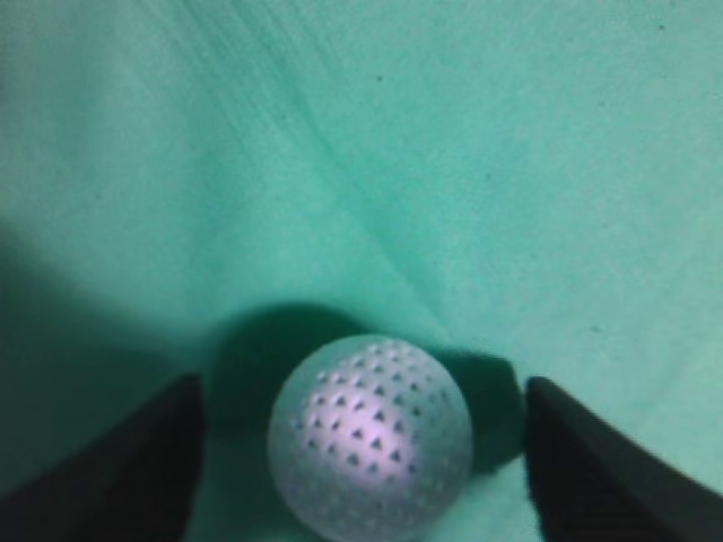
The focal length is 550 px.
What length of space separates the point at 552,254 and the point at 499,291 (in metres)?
0.01

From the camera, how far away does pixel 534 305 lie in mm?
128

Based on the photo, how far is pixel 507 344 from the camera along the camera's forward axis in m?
0.13

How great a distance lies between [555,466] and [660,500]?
0.03 m

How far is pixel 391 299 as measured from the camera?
0.13 metres

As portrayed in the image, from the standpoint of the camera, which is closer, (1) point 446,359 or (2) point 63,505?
(2) point 63,505

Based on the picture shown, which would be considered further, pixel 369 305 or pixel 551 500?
pixel 369 305

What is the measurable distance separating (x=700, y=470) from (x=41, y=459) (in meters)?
0.15

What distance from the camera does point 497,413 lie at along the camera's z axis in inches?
5.10

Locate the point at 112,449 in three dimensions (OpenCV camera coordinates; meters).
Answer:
(-0.038, 0.030, 0.084)

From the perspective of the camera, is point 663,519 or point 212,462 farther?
point 212,462

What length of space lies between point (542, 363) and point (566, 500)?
0.123ft

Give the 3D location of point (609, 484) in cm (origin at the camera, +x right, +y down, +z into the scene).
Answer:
(3.6, 3.4, 8.1)

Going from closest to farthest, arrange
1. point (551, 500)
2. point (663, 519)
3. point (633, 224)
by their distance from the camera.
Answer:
point (663, 519)
point (551, 500)
point (633, 224)

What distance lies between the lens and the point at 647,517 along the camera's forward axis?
7.0cm

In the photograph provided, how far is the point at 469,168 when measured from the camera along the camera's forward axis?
12.6 centimetres

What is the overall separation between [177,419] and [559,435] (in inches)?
2.66

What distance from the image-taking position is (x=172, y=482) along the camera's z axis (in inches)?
3.89

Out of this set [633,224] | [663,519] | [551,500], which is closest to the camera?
[663,519]

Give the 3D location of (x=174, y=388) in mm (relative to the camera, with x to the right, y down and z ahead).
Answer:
(-36, 26, 105)

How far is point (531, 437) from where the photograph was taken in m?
0.11

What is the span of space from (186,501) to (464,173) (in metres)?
0.09

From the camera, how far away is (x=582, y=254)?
0.13 metres
